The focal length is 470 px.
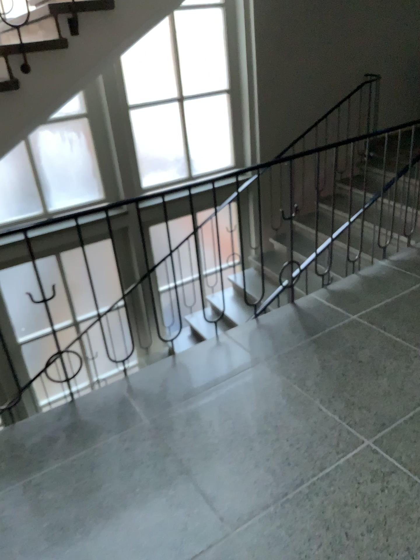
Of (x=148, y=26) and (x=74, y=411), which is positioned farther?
(x=148, y=26)

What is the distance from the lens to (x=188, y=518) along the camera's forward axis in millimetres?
1686

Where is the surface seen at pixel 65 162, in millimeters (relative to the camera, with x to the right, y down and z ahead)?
(-1411, -1102, 4633)

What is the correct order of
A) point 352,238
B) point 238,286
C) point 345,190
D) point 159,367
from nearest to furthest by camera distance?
point 159,367, point 238,286, point 345,190, point 352,238

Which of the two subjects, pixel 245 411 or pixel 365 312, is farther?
pixel 365 312

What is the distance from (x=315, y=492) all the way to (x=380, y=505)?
0.23 meters

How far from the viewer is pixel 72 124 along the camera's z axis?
4.53 meters

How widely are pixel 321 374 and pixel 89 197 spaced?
3365 mm

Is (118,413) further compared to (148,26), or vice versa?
(148,26)

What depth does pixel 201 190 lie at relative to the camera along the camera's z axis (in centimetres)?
236

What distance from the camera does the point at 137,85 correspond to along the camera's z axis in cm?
472

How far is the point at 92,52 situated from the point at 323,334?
200 cm

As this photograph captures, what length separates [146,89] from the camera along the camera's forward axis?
4730mm

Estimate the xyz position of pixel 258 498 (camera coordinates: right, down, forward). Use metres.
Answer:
(0.18, 0.83, 1.73)

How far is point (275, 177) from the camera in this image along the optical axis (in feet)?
8.64

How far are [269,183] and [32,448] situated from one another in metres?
1.77

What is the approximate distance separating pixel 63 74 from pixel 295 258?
5.47 ft

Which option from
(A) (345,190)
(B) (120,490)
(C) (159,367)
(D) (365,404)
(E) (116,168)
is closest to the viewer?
(B) (120,490)

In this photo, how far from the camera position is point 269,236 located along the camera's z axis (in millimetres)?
2730

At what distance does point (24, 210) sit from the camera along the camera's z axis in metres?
4.53

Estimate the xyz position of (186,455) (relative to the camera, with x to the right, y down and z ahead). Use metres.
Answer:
(-0.10, 0.75, 1.94)

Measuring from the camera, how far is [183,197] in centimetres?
231

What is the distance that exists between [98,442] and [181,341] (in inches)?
30.1
